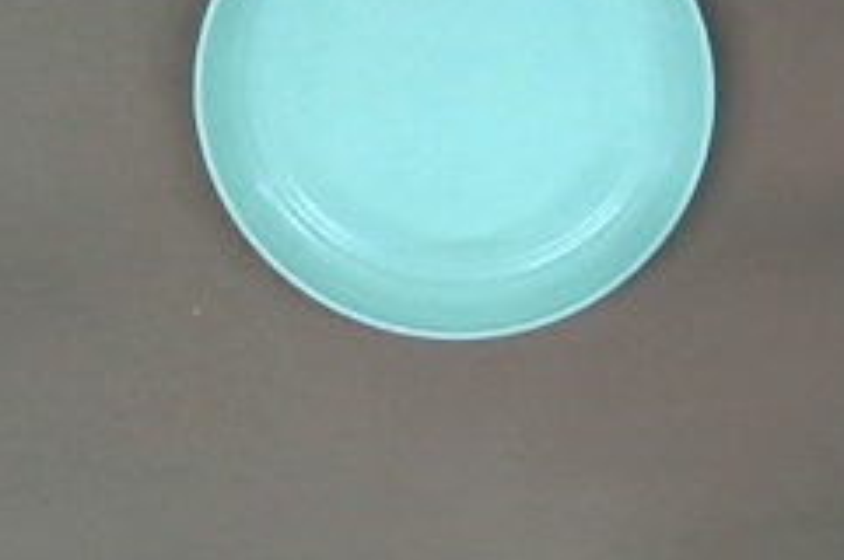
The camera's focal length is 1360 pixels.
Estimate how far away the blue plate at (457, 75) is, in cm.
52.0
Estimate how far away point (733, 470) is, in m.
0.61
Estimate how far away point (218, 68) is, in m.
0.52
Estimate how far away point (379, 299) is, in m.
0.56
